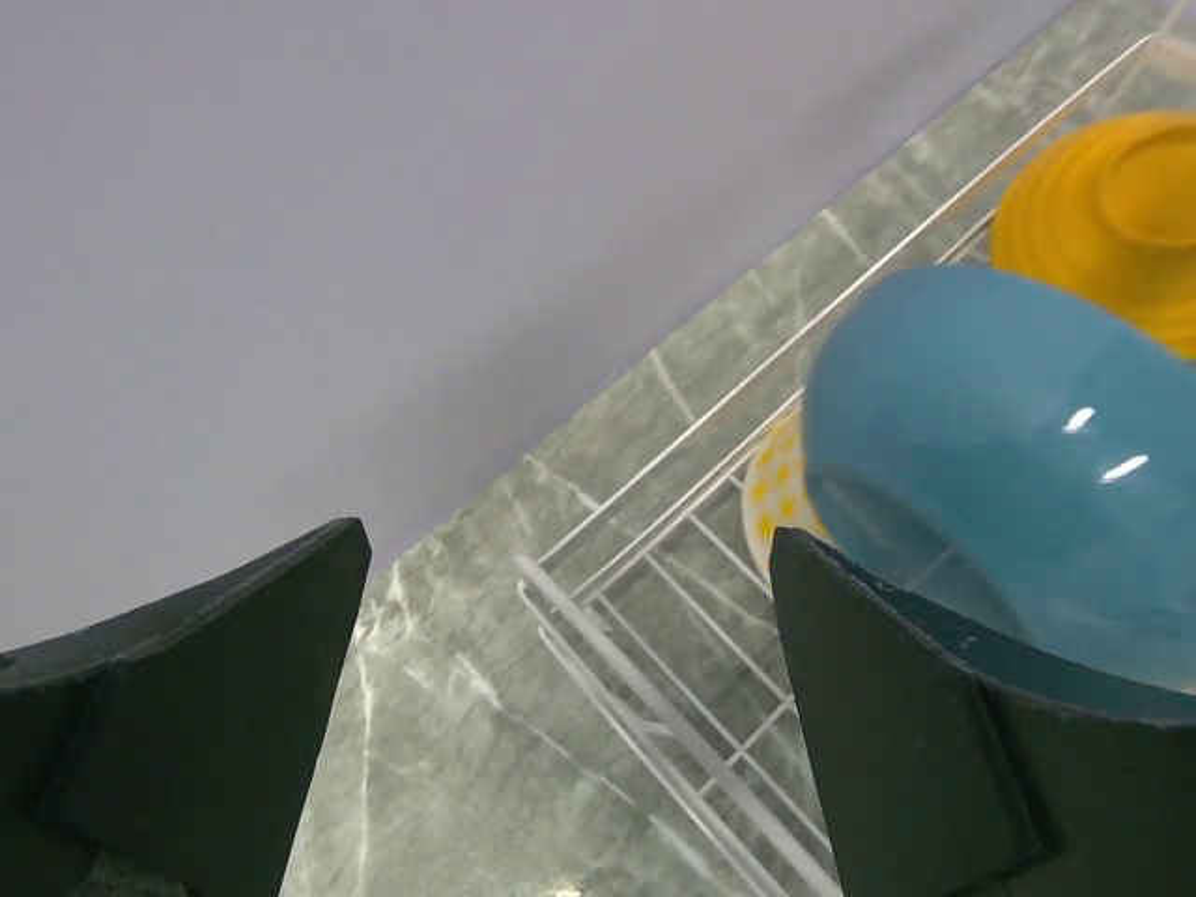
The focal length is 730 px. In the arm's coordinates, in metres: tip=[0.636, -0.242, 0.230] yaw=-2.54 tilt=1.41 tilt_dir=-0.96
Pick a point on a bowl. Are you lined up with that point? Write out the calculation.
Bowl: at (998, 434)
Spot straight below the gripper: (612, 720)
Error right in the picture ≈ 0.085 m
Error up in the picture ≈ 0.014 m
Picture right, in the arm's axes = (cos(yaw), sin(yaw)) = (cos(-2.54), sin(-2.54)) = (-0.824, -0.566)
Picture up, in the arm's axes = (-sin(yaw), cos(yaw)) = (0.566, -0.824)
Move = error right × picture right + error up × picture up = 0.085 × (-0.824, -0.566) + 0.014 × (0.566, -0.824) = (-0.062, -0.060) m
Target = tip + move = (0.636, -0.242) + (-0.062, -0.060) = (0.574, -0.302) m
Distance to move = √((-0.062)² + (-0.060)²) = 0.086 m
Lined up (within 0.02 m)? 0.086 ≥ 0.02, so no
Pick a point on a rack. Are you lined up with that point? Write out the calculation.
Rack: at (686, 677)
Spot straight below the gripper: (612, 720)
Error right in the picture ≈ 0.033 m
Error up in the picture ≈ 0.018 m
Picture right, in the arm's axes = (cos(yaw), sin(yaw)) = (cos(-2.54), sin(-2.54)) = (-0.824, -0.566)
Picture up, in the arm's axes = (-sin(yaw), cos(yaw)) = (0.566, -0.824)
Move = error right × picture right + error up × picture up = 0.033 × (-0.824, -0.566) + 0.018 × (0.566, -0.824) = (-0.017, -0.034) m
Target = tip + move = (0.636, -0.242) + (-0.017, -0.034) = (0.619, -0.276) m
Distance to move = √((-0.017)² + (-0.034)²) = 0.038 m
Lined up (within 0.02 m)? 0.038 ≥ 0.02, so no
